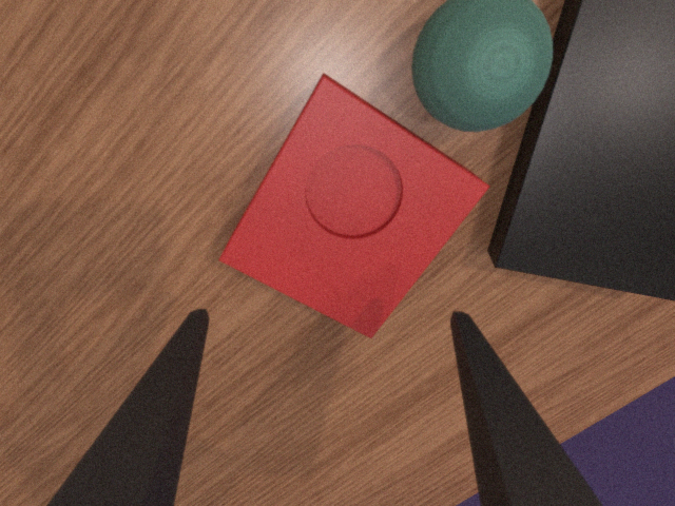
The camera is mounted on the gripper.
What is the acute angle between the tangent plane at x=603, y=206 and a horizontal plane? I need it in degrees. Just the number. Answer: 10
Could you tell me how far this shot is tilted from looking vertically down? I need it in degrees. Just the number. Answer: 24
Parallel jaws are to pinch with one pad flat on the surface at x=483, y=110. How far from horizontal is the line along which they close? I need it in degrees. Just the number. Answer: 53
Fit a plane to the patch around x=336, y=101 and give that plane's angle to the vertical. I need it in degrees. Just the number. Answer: 90
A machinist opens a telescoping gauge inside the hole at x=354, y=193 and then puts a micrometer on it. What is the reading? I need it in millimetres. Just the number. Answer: 32
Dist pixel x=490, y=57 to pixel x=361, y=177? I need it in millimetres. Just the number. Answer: 52
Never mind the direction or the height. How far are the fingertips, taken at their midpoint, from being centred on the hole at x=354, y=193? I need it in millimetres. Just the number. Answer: 25
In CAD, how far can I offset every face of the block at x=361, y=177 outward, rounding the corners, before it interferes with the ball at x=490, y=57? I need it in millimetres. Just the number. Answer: 8
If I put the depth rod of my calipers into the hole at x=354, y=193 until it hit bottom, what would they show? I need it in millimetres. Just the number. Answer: 4
